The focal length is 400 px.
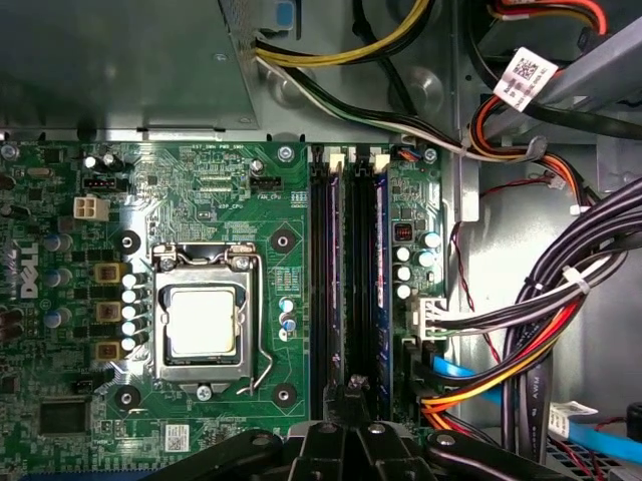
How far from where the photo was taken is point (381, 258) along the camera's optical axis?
17.9 centimetres

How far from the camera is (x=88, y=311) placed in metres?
0.190

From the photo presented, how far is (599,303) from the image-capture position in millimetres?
224

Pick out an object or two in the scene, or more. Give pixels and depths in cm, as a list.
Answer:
- motherboard [60,302]: 18.9 cm
- processor socket [206,321]: 18.8 cm

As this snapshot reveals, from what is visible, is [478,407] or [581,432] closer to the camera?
[581,432]

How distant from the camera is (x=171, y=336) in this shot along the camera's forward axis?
0.613 ft

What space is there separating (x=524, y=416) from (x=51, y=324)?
20.9cm

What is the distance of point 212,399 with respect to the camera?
192mm

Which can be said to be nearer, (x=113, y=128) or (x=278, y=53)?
(x=278, y=53)

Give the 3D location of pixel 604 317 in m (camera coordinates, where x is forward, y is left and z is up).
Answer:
(0.224, -0.162, -0.041)

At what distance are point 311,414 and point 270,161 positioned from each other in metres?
0.125

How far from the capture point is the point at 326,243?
19.4 centimetres

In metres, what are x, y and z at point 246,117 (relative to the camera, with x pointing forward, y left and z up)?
(0.189, 0.035, 0.061)

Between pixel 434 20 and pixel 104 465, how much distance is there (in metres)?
0.283

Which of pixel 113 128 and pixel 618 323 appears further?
pixel 618 323

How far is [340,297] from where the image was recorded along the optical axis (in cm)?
19.3

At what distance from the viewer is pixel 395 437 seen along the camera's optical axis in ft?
0.334

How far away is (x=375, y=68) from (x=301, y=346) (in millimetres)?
150
